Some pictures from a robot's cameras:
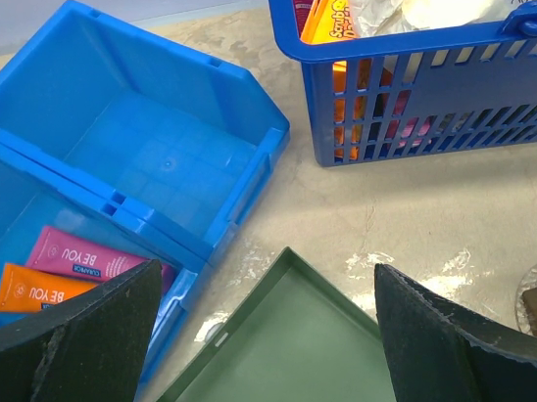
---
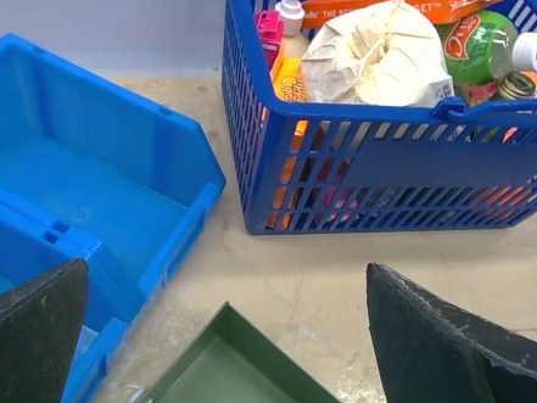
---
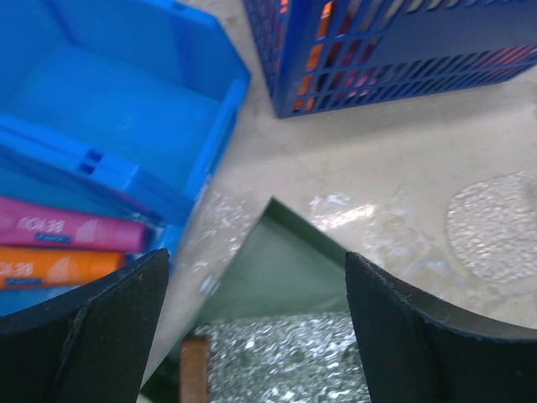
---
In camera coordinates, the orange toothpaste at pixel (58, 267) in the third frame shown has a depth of 275 mm.
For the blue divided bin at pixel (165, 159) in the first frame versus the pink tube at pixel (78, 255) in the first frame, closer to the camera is the pink tube.
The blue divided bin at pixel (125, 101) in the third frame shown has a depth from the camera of 351 mm.
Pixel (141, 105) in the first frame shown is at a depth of 456 mm.
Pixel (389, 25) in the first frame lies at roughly 236 mm from the camera.
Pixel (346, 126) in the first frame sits 317 mm from the camera.
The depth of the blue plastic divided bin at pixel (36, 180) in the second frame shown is 465 mm.
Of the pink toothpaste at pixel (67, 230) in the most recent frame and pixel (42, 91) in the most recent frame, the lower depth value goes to the pink toothpaste at pixel (67, 230) in the most recent frame.
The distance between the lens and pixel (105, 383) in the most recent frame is 91 mm.
